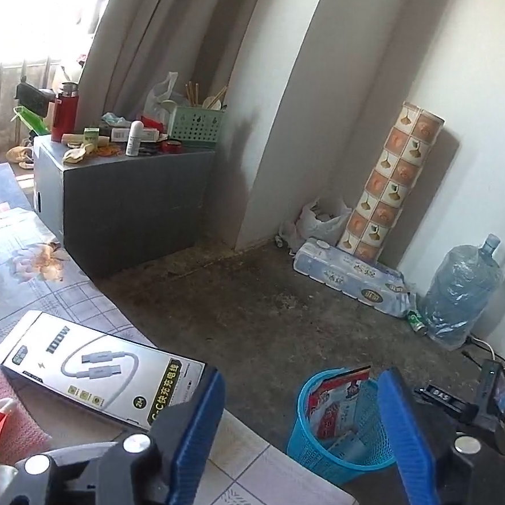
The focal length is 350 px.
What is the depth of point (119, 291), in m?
1.02
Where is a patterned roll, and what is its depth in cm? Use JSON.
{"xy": [416, 129], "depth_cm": 119.0}
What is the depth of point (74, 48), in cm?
116.2
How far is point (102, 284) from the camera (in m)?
1.01
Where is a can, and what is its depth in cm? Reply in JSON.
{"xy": [416, 323], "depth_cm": 137.6}
